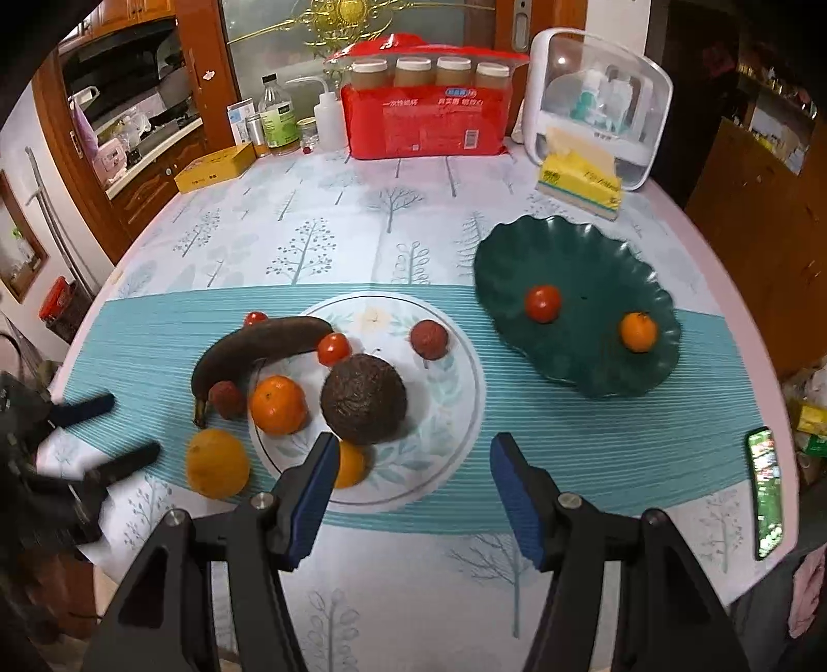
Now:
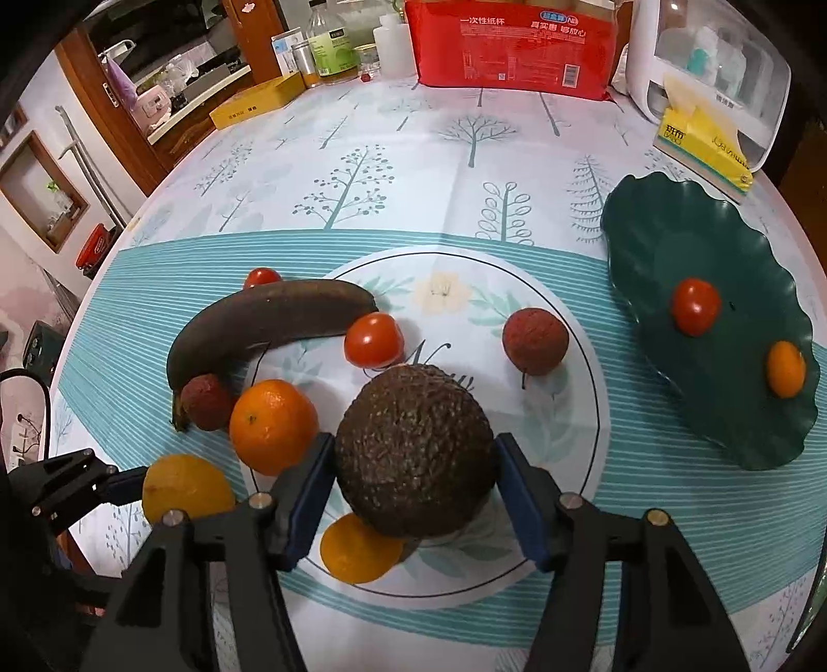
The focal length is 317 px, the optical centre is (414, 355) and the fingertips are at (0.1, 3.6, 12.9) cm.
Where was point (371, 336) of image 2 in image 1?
[333, 346]
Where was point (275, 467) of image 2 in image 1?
[281, 429]
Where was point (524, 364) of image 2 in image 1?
[425, 354]
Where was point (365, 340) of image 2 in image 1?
[329, 349]
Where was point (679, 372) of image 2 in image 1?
[532, 346]
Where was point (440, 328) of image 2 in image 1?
[373, 340]
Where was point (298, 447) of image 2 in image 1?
[296, 414]
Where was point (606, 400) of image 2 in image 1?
[481, 369]
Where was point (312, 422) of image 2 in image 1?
[302, 398]
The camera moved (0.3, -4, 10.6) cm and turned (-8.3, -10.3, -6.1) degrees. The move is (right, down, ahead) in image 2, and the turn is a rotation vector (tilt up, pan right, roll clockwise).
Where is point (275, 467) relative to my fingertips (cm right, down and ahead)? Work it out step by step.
In image 1: (281, 429)
Lens distortion: too large to triangulate
Estimated depth ≈ 12.5 cm
Right of the camera ≈ -6.2 cm
Down from the camera ≈ 5.0 cm
From the fingertips = (right, down, depth) - fingertips = (-6.2, 5.0, 12.5) - (0.1, 3.6, 12.9) = (-6.3, 1.4, -0.4) cm
Would closing now pinch that exact spot? no
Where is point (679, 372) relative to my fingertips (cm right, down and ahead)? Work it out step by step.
In image 1: (532, 346)
Lens distortion: too large to triangulate
Estimated depth ≈ 12.0 cm
Right of the camera ≈ 13.6 cm
Down from the camera ≈ 0.9 cm
From the fingertips = (right, down, depth) - fingertips = (13.6, 0.9, 12.0) - (0.1, 3.6, 12.9) = (13.5, -2.7, -0.9) cm
Would closing now pinch that exact spot? no
